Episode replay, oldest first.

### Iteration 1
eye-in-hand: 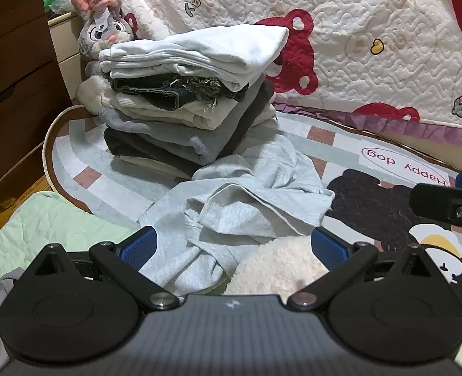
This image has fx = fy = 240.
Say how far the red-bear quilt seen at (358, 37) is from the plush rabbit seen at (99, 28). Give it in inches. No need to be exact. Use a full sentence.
The estimated distance from the plush rabbit seen at (99, 28) to the red-bear quilt seen at (358, 37) is 30 inches.


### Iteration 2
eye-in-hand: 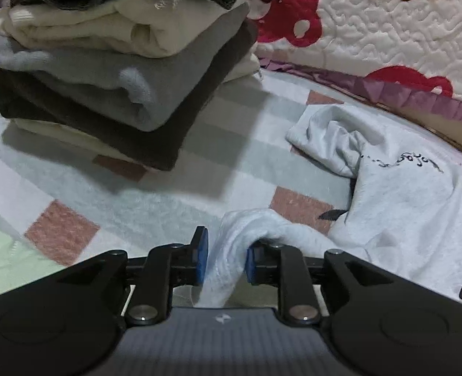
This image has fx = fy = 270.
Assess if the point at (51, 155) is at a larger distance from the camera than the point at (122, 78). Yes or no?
Yes

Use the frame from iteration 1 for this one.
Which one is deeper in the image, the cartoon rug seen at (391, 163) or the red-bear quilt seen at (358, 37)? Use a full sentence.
For the red-bear quilt seen at (358, 37) versus the cartoon rug seen at (391, 163), the deeper object is the cartoon rug.


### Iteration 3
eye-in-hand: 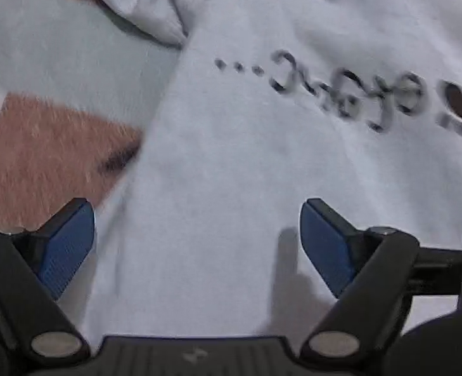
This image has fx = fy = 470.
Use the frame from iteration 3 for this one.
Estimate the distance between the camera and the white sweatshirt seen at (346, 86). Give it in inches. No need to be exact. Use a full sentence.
The z-distance from the camera to the white sweatshirt seen at (346, 86) is 9 inches.

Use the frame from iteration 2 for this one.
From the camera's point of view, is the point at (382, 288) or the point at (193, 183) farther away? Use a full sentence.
Between the point at (382, 288) and the point at (193, 183), the one that lies farther from the camera is the point at (193, 183).

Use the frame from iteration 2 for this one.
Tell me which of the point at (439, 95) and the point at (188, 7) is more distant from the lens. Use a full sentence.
Between the point at (439, 95) and the point at (188, 7), the greater distance from the camera belongs to the point at (439, 95).

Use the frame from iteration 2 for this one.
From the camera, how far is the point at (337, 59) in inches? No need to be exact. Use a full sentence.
The estimated depth of the point at (337, 59) from the camera is 18 inches.

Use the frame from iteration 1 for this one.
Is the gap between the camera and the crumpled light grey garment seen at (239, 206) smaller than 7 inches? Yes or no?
No

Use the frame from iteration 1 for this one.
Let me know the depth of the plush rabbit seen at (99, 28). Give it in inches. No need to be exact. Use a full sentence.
The plush rabbit seen at (99, 28) has a depth from the camera of 22 inches.

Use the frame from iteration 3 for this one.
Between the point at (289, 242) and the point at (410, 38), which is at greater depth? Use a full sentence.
Ranking the point at (289, 242) and the point at (410, 38) by depth, the farther comes out as the point at (410, 38).

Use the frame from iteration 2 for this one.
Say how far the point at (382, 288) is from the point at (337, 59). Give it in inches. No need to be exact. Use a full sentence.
The actual distance between the point at (382, 288) and the point at (337, 59) is close to 20 inches.

